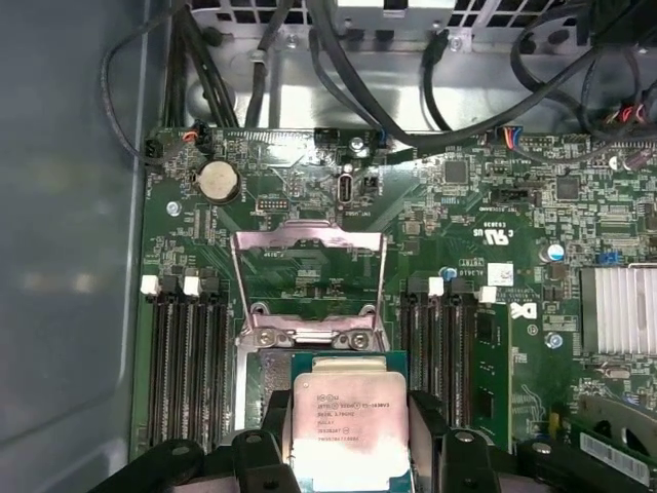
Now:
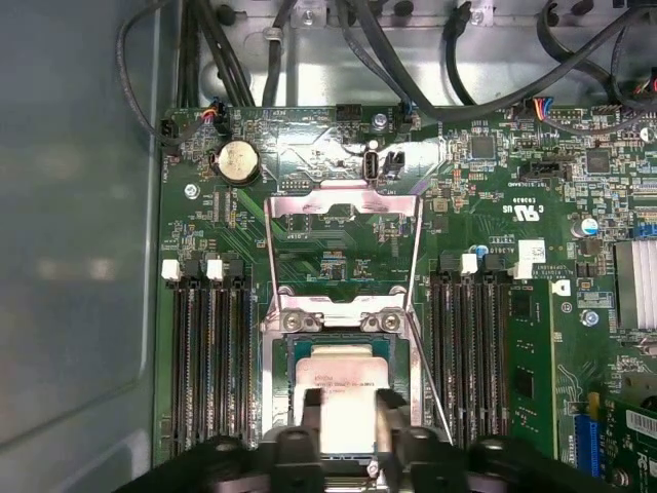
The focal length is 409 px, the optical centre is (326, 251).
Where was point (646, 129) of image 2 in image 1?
[615, 158]
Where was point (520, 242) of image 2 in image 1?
[490, 265]
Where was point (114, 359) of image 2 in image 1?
[91, 371]
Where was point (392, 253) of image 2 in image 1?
[364, 272]
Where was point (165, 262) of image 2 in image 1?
[145, 278]
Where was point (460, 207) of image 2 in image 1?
[432, 230]
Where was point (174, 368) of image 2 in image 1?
[151, 378]
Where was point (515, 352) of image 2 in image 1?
[478, 373]
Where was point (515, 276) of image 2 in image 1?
[480, 300]
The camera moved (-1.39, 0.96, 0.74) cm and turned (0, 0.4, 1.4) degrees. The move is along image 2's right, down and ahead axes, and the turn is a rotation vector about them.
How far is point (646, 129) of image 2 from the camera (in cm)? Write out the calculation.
Same point in image 1: (615, 158)
Lens distortion: small
Corrected for the turn = (615, 158) rotated by (0, -0.4, -1.4) degrees = (608, 151)
Parallax in x = 608 - 646 = -38 px
Pixels from centre = 608 - 326 = 282 px
Depth = (focal length · move right - pixels from centre · move ahead) / parallax = (409 · (-1.39) - 282 · 0.74) / (-38) = (-568.51 - 208.68) / (-38) = -777.19 / (-38) = 20.5 cm
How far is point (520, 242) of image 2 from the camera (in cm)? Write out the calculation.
Same point in image 1: (490, 265)
Lens distortion: small
Corrected for the turn = (490, 265) rotated by (0, -0.4, -1.4) degrees = (487, 261)
Parallax in x = 487 - 520 = -33 px
Pixels from centre = 487 - 326 = 161 px
Depth = (focal length · move right - pixels from centre · move ahead) / parallax = (409 · (-1.39) - 161 · 0.74) / (-33) = (-568.51 - 119.14) / (-33) = -687.65 / (-33) = 20.8 cm
